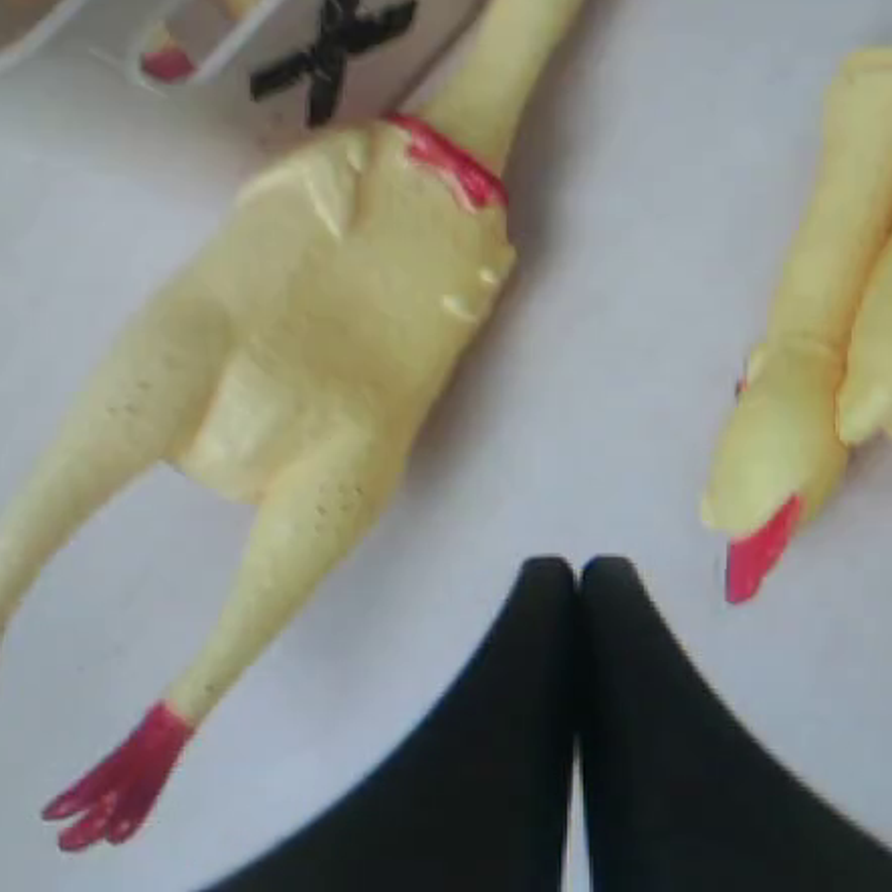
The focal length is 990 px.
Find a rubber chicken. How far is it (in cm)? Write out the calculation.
Position in the image: (283, 372)
Opposite edges: (184, 270), (415, 436)
Size in the image = √((415 - 184)² + (436 - 270)²) = 284 px
Physical size ≈ 8.2 cm
Distance = focal length × physical size / size in the image = 990 × 8.2 / 284 = 28.6 cm
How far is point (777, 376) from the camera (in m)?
0.271
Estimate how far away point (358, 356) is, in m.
0.292
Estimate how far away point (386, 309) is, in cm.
29.7
